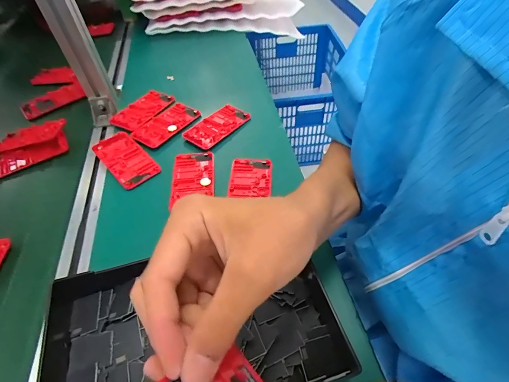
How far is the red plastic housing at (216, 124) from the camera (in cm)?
52.5
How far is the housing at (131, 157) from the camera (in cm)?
47.2
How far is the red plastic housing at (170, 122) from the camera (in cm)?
53.3
